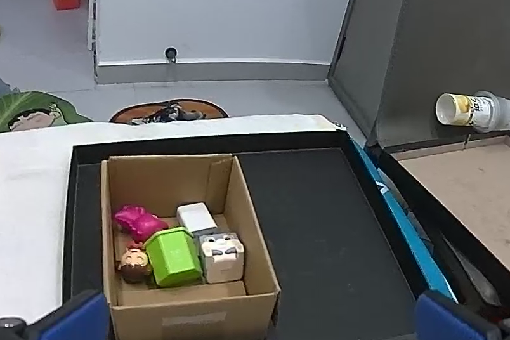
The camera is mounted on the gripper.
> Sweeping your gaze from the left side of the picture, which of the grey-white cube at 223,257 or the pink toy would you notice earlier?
The pink toy.
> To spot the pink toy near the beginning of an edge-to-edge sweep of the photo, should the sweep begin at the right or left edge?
Left.
